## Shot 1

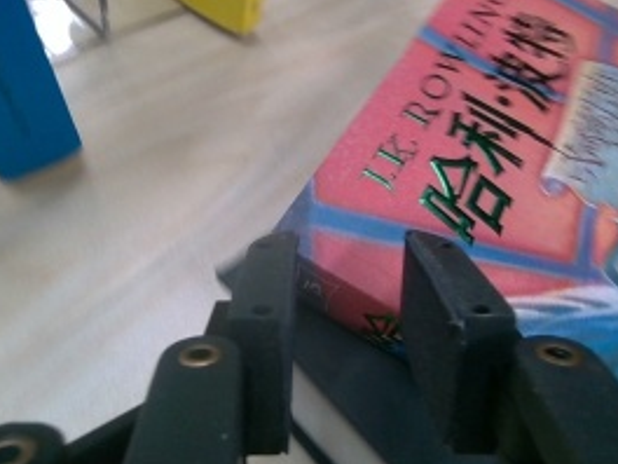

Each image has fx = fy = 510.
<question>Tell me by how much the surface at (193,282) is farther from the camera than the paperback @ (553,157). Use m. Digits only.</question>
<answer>0.023</answer>
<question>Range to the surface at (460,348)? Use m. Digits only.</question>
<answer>0.072</answer>
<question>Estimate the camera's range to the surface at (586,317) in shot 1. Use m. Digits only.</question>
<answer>0.122</answer>
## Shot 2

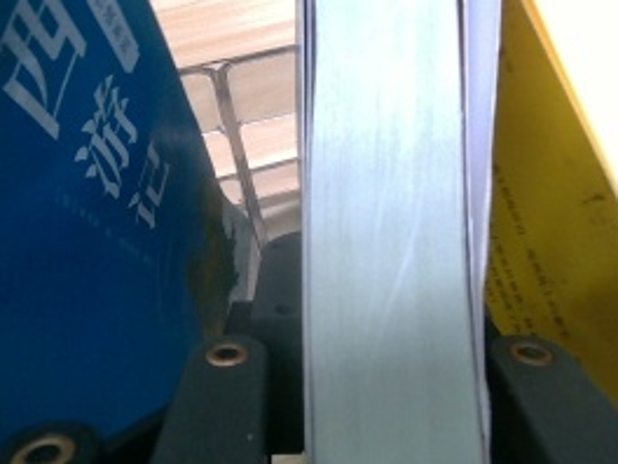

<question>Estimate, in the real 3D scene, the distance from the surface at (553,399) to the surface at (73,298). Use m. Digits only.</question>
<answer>0.100</answer>
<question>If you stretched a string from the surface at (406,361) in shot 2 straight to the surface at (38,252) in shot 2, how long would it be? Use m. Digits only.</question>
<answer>0.078</answer>
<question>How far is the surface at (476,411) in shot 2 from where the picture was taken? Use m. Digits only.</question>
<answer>0.064</answer>
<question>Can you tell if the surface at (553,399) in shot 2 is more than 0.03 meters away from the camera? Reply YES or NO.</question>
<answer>YES</answer>
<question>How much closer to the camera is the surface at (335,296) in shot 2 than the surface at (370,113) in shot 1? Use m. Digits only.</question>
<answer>0.070</answer>
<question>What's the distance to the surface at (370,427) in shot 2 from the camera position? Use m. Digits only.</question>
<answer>0.065</answer>
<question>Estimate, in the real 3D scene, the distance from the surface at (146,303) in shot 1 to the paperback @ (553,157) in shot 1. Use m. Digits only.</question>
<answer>0.127</answer>
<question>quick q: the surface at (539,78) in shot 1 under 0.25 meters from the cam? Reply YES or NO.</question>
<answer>YES</answer>
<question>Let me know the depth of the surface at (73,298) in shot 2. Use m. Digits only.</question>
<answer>0.116</answer>
